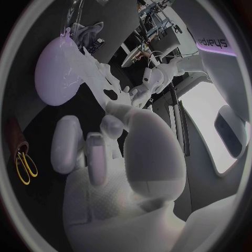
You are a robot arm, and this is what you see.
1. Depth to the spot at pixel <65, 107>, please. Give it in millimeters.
590 mm.
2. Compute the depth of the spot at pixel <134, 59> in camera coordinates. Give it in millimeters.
1512 mm.
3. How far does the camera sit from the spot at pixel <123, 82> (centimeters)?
193.5 cm.
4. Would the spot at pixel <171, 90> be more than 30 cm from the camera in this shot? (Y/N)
Y.
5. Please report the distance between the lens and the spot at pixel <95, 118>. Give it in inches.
33.9 in.
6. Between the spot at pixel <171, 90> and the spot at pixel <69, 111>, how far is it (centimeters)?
107.7 cm.
